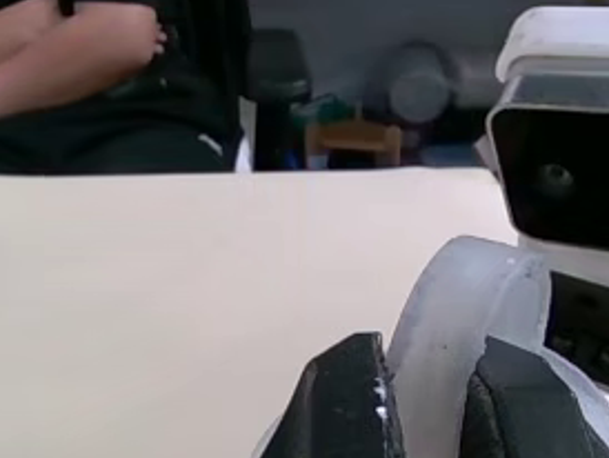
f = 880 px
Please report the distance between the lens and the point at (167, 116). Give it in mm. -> Along the camera's viewing axis, the point at (167, 116) is 1063 mm out.
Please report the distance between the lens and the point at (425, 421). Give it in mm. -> Along the camera's viewing axis, the point at (425, 421) is 93 mm out.
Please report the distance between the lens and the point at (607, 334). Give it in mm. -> Along the camera's viewing axis, the point at (607, 334) is 194 mm out.
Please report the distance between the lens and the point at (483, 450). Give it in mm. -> Along the camera's viewing axis, the point at (483, 450) is 78 mm out.
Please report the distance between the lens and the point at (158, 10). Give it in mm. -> Along the camera's viewing axis, the point at (158, 10) is 1067 mm out.
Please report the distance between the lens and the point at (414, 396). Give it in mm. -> Along the camera's viewing axis, the point at (414, 396) is 93 mm out.
